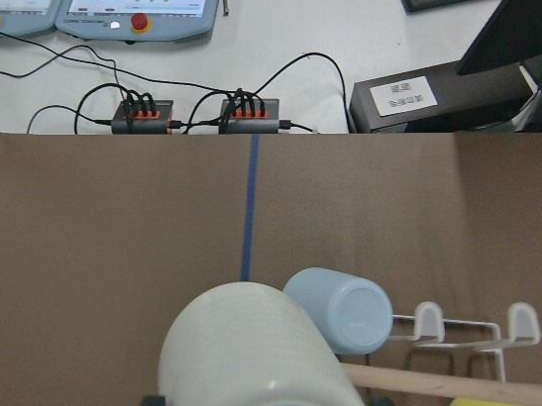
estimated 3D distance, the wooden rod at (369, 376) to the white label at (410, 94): 440 millimeters
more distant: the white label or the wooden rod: the white label
